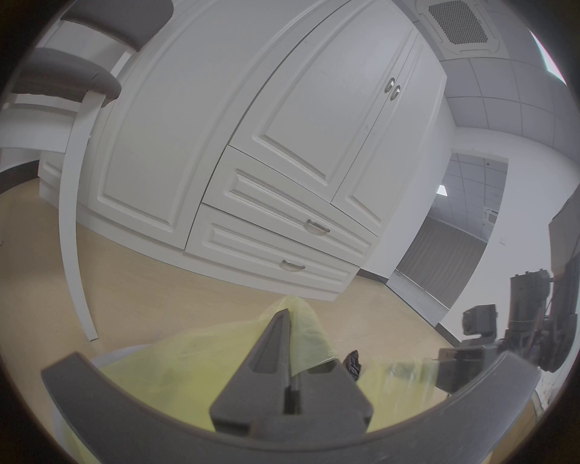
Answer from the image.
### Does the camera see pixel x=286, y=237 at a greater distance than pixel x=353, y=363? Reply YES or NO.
YES

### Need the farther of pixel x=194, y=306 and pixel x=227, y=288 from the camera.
Pixel x=227, y=288

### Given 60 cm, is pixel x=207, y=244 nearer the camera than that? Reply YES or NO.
YES

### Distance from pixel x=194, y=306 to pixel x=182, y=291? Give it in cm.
Approximately 6.6 cm

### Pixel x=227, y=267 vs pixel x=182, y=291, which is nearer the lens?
Pixel x=182, y=291

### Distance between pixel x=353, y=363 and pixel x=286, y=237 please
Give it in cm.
Approximately 43.5 cm

